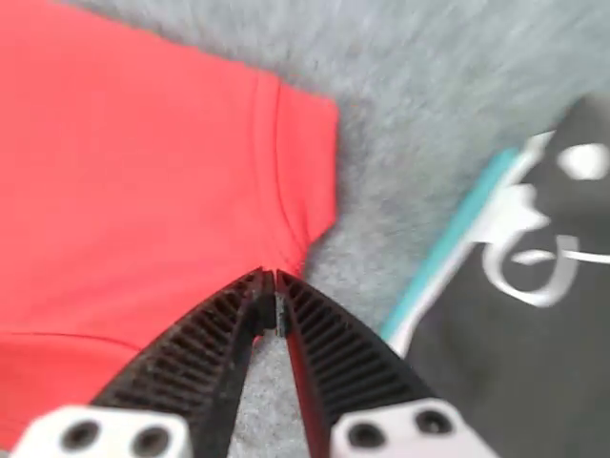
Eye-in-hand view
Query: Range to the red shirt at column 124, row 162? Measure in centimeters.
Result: 15.7 centimeters
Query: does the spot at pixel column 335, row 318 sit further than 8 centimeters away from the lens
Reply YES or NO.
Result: YES
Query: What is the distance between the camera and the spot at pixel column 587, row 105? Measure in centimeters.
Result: 13.1 centimeters
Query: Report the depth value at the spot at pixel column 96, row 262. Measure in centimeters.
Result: 16.4 centimeters
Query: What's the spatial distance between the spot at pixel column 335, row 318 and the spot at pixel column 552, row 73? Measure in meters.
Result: 0.120 meters
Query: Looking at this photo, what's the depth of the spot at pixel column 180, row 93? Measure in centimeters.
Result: 15.2 centimeters
